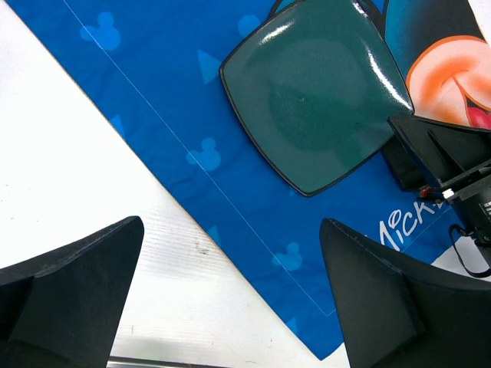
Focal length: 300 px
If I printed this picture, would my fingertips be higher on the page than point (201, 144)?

nope

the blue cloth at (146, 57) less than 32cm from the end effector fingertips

yep

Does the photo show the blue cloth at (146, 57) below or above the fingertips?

above

